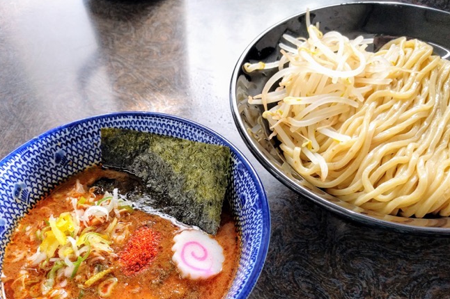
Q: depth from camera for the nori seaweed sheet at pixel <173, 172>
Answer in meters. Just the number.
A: 0.334
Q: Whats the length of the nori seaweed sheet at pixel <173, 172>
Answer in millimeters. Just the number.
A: 83
